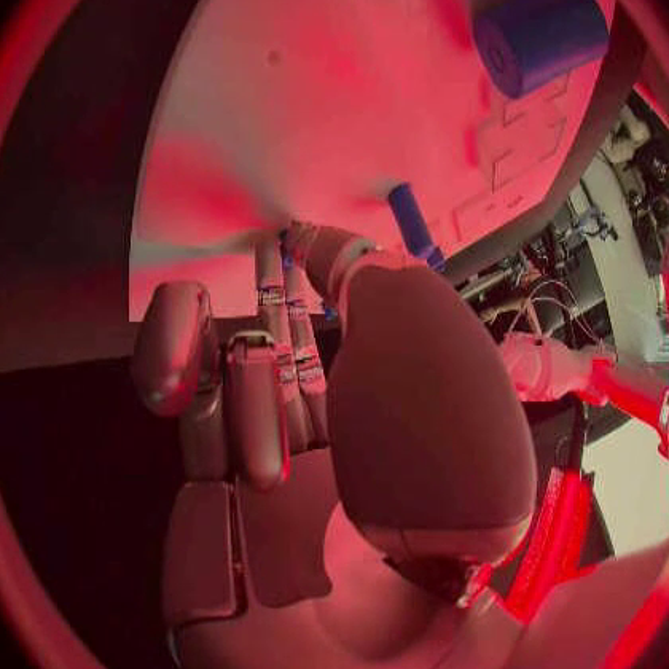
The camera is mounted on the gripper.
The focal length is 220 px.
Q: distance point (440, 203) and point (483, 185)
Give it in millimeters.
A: around 49 millimetres
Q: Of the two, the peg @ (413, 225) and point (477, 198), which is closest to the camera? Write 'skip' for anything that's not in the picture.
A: the peg @ (413, 225)
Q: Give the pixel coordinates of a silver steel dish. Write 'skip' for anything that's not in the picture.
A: skip
